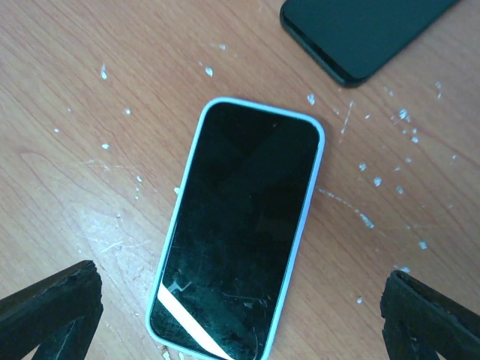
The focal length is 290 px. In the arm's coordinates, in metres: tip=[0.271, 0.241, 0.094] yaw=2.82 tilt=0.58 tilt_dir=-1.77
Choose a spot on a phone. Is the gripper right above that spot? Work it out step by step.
Phone: at (226, 266)
Going straight down, the gripper lands at: (255, 246)
Offset right in the picture ≈ -0.017 m
Offset up in the picture ≈ -0.011 m
Picture right, in the arm's axes = (cos(yaw), sin(yaw)) = (cos(2.82), sin(2.82)) = (-0.949, 0.316)
Picture up, in the arm's axes = (-sin(yaw), cos(yaw)) = (-0.316, -0.949)
Move = offset right * picture right + offset up * picture up = -0.017 * (-0.949, 0.316) + (-0.011) * (-0.316, -0.949) = (0.020, 0.005) m
Goal = tip + move = (0.271, 0.241) + (0.020, 0.005) = (0.291, 0.246) m
Distance to move = sqrt(0.020^2 + 0.005^2) = 0.021 m
Lined up (within 0.02 m)? 0.021 >= 0.02, so no
